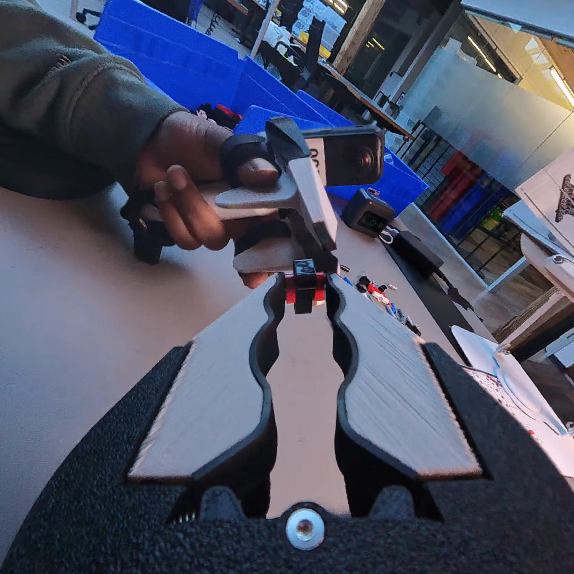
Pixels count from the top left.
From where this photo was taken, how far away is point (367, 281)?
457 millimeters.
what depth is point (508, 187) at
4100 millimeters.
At what distance from the camera does point (362, 428) appear?
69 millimeters.
Which has the lower depth value, point (401, 489) or point (324, 121)?
Point (401, 489).
